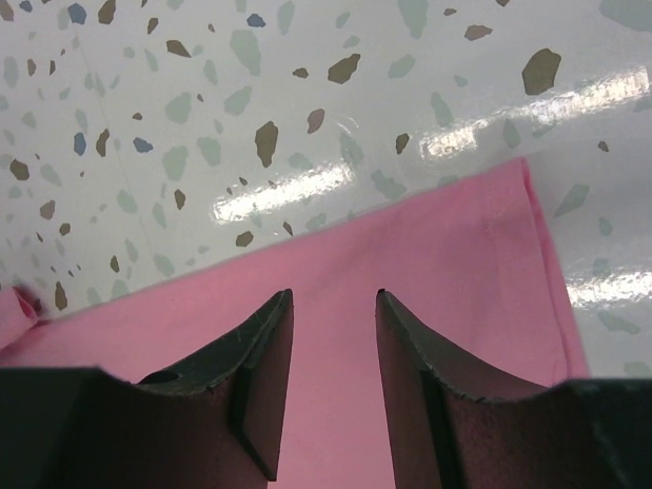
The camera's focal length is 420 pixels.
Range to the spot at pixel (579,326)? Tell me briefly. It's about 0.193 m away.
Between the spot at pixel (292,477) and the spot at pixel (233,177), how far is it? Tell me briefly. I get 0.207 m.
In this picture, how far from the camera is the spot at pixel (292,477)? Tell me briefly. 0.284 m from the camera.
What distance is the spot at pixel (121,37) from the camera at? Tell me briefly. Roughly 0.257 m from the viewpoint.
The spot at pixel (295,443) is how far from the camera? Tell me briefly. The spot at pixel (295,443) sits about 0.275 m away.
Does the spot at pixel (233,177) or the spot at pixel (226,467) sit farther from the camera? Tell me briefly. It's the spot at pixel (233,177).
How much is the distance from the spot at pixel (644,133) to the spot at pixel (295,443)? Tell me briefly. My estimate is 0.259 m.
